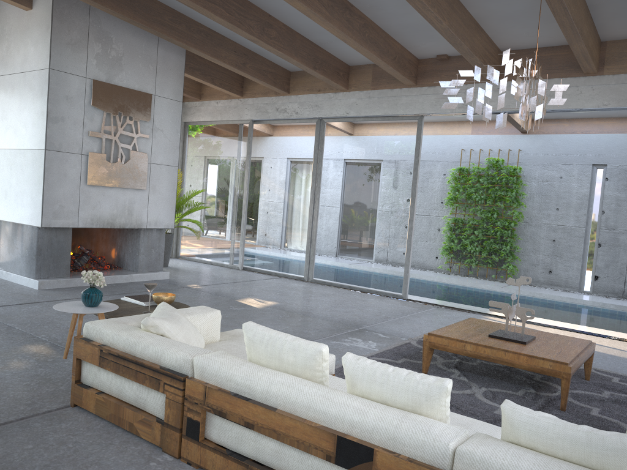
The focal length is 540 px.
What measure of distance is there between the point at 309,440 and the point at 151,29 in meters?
6.17

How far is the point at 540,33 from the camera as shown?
6454 mm

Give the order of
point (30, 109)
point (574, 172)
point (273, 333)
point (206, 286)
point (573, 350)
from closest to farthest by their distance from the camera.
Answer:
point (273, 333)
point (573, 350)
point (30, 109)
point (206, 286)
point (574, 172)

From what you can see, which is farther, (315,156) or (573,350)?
(315,156)

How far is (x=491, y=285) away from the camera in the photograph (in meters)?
10.5

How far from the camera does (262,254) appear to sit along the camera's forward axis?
384 inches

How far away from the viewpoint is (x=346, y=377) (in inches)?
93.3

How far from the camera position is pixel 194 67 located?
887cm

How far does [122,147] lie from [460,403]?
5.61 meters

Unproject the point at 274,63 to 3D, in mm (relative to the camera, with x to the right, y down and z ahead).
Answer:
(-641, -2788, 8813)

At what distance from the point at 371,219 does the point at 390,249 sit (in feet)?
1.86

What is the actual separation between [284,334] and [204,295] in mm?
4670

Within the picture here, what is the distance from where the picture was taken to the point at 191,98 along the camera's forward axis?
410 inches

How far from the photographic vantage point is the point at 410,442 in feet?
6.57

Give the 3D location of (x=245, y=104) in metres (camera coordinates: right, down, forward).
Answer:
(-1.22, -2.36, 9.79)

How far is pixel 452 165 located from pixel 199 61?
5951 mm

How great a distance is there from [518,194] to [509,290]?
2.03 meters

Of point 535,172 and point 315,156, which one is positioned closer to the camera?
point 315,156

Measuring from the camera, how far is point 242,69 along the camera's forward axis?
325 inches

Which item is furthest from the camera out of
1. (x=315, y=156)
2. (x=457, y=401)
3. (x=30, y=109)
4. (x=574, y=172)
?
(x=574, y=172)

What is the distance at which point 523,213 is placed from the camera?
438 inches

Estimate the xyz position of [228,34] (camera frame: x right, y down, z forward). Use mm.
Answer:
(-1228, -2884, 7808)

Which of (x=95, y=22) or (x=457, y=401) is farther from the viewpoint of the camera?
(x=95, y=22)
